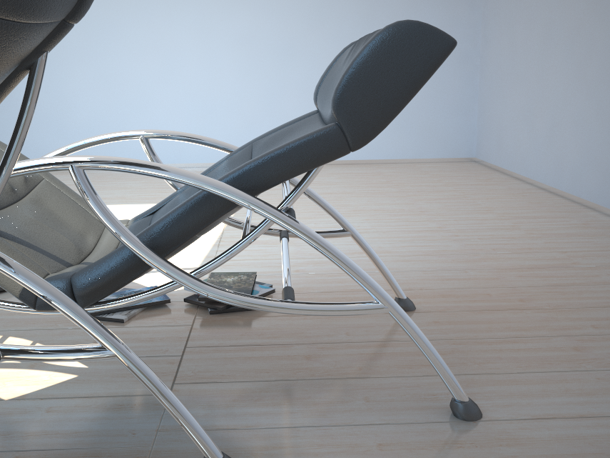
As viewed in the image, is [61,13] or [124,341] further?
[124,341]

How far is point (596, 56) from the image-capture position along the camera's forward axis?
3.94m

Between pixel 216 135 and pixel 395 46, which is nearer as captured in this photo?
pixel 395 46

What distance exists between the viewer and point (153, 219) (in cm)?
203

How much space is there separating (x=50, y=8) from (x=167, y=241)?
26.7 inches

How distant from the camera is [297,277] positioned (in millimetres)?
2721

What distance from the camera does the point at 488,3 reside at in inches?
232

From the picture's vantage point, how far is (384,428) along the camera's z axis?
1.54 metres

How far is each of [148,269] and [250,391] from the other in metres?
0.46

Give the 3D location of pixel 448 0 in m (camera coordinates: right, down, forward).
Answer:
(1.36, -2.16, 6.02)

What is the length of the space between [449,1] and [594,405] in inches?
202

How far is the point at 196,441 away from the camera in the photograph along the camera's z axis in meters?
1.33

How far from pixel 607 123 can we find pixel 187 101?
3.78 metres

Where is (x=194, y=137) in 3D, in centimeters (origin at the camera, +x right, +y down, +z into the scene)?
(-38, -31, 215)

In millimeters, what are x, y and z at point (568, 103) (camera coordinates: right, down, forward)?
(1794, -854, 4328)

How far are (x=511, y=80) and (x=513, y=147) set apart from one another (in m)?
0.57

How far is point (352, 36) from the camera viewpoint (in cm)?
605

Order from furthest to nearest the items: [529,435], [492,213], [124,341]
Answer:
[492,213]
[124,341]
[529,435]

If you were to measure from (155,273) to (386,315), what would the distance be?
1.10 metres

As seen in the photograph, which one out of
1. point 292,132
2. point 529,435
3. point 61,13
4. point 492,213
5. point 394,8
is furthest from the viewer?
point 394,8

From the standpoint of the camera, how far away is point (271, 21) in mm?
5979

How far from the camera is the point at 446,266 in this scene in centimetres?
286

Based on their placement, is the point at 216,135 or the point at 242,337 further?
the point at 216,135
